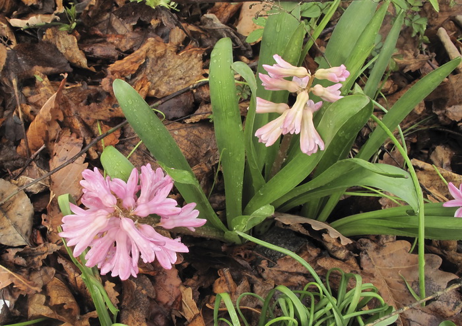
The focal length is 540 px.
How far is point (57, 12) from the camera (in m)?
0.483
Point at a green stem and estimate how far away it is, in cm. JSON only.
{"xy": [420, 204], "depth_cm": 31.8}
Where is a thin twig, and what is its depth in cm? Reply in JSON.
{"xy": [21, 116], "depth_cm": 43.6}
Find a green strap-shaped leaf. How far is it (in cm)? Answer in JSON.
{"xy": [227, 125], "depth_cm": 35.3}
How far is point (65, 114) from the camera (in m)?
0.442
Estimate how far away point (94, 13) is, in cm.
50.7
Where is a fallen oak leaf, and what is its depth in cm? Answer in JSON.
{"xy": [45, 123], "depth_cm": 42.8}
